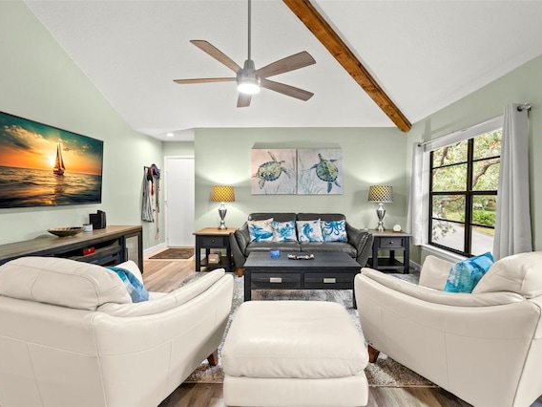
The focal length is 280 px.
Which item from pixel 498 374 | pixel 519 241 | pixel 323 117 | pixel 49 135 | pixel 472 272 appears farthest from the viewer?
pixel 323 117

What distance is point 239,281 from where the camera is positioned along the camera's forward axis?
3.84 m

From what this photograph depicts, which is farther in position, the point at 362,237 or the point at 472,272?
the point at 362,237

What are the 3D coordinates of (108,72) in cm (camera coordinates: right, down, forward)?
(-217, -175, 382)

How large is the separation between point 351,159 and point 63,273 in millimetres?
4505

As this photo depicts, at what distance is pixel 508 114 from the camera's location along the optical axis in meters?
2.46

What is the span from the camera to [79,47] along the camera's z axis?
3.48 m

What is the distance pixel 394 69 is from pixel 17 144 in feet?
13.7

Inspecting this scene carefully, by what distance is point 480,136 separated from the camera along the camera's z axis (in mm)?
3301

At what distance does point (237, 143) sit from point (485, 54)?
3578 mm

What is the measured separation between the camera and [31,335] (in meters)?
1.18

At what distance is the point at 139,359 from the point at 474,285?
1813mm

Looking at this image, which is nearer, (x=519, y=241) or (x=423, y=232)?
(x=519, y=241)

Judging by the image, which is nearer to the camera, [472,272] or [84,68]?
[472,272]

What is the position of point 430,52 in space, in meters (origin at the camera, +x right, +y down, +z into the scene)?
(1.67, -1.58, 2.88)

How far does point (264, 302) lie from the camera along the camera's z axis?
1.94m

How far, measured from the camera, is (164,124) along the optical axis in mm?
4956

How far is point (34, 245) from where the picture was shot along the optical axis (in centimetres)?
272

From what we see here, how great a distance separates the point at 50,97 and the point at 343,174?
4.20 m

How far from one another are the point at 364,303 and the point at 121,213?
4.34 meters

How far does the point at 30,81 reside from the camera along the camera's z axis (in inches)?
121

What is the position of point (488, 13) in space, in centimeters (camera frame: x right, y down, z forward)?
(178, -155, 225)

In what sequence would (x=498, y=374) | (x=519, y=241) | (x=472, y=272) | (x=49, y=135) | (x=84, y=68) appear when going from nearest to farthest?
1. (x=498, y=374)
2. (x=472, y=272)
3. (x=519, y=241)
4. (x=49, y=135)
5. (x=84, y=68)
